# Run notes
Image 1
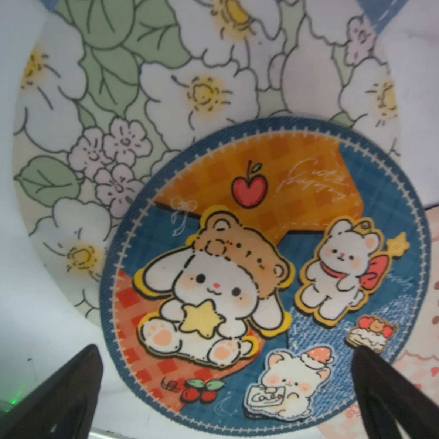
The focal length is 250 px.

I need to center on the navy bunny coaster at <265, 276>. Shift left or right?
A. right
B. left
A.
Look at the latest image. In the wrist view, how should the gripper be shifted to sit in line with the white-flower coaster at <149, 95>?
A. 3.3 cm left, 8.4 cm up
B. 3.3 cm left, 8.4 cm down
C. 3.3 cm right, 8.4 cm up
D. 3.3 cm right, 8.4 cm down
A.
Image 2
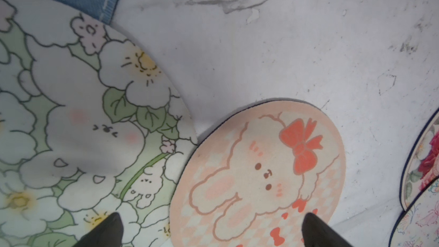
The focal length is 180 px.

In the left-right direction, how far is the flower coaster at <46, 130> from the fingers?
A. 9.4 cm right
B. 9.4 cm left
B.
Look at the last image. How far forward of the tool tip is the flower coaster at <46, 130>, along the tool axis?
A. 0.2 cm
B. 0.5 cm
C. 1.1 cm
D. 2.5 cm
D.
